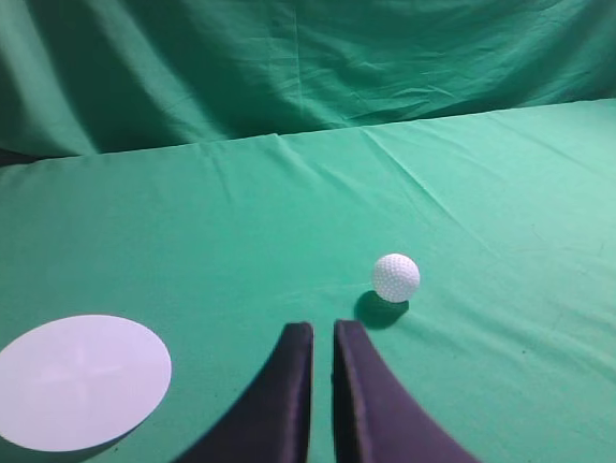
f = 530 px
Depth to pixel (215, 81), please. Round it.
0.73 meters
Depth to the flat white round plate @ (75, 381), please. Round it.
0.36 meters
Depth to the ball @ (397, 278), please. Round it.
0.42 meters
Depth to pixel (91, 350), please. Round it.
0.39 meters
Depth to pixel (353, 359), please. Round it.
0.10 meters
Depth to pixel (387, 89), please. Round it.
0.81 meters
